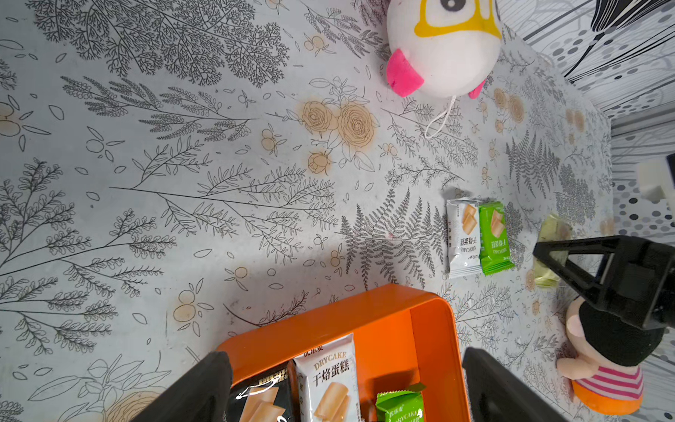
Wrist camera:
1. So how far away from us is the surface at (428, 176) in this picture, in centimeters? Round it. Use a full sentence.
The surface at (428, 176) has a depth from the camera of 29 cm.
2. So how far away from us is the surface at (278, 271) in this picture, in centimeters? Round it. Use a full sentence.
The surface at (278, 271) has a depth from the camera of 20 cm.
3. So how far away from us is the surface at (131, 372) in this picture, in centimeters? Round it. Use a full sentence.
The surface at (131, 372) has a depth from the camera of 16 cm.
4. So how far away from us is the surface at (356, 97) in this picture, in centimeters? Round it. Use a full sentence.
The surface at (356, 97) has a depth from the camera of 25 cm.
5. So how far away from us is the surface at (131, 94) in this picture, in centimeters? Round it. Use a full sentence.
The surface at (131, 94) has a depth from the camera of 17 cm.
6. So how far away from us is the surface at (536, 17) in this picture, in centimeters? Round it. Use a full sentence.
The surface at (536, 17) has a depth from the camera of 38 cm.
